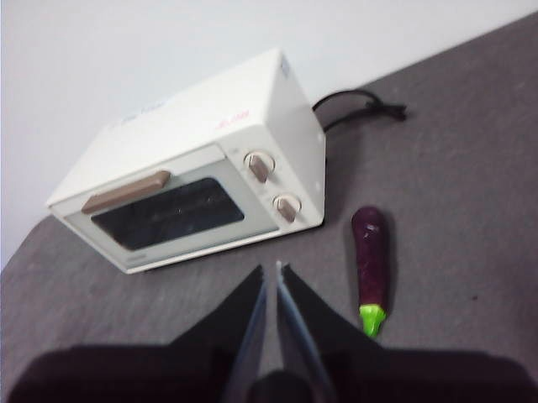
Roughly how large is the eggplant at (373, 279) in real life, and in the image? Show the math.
Physical span ~ 15.0 cm
Edges: (368, 206), (378, 329)
Span in pixels = sqrt((378 - 368)**2 + (329 - 206)**2) = 123 px
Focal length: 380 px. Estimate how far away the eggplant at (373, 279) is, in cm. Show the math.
Distance from the camera = focal length * physical span / span in pixels = 380 * 15.0 / 123 = 46.3 cm
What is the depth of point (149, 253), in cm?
60.3
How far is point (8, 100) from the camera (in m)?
0.827
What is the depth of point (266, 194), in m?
0.480
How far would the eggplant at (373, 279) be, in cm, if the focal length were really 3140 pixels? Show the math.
Distance from the camera = focal length * physical span / span in pixels = 3140 * 15.0 / 123 = 382.9 cm
